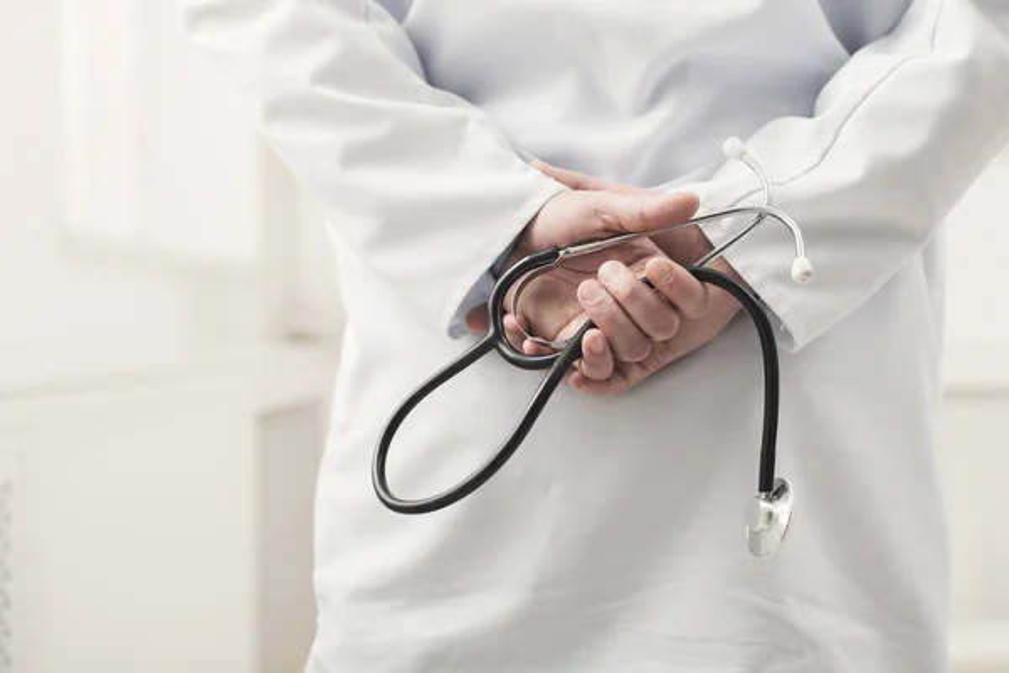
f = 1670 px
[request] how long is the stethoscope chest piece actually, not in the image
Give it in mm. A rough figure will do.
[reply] I'd guess 46mm.
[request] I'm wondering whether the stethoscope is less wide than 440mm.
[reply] Yes.
